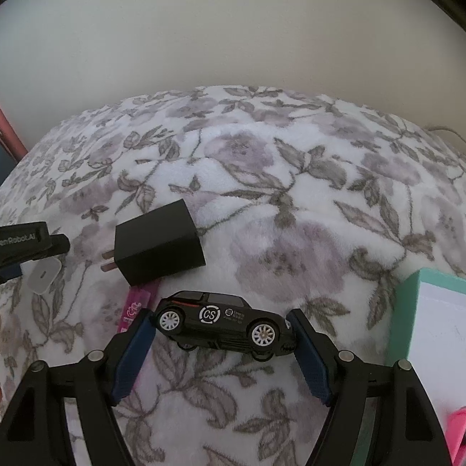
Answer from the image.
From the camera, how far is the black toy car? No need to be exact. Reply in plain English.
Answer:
The distance from the camera to the black toy car is 0.09 m.
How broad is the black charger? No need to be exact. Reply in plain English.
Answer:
In reality, the black charger is 0.05 m wide.
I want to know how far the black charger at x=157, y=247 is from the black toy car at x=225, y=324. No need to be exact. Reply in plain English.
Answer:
Taking depth into account, the black charger and the black toy car are 0.05 m apart.
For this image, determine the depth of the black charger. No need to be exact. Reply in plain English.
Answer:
The camera is separated from the black charger by 0.11 m.
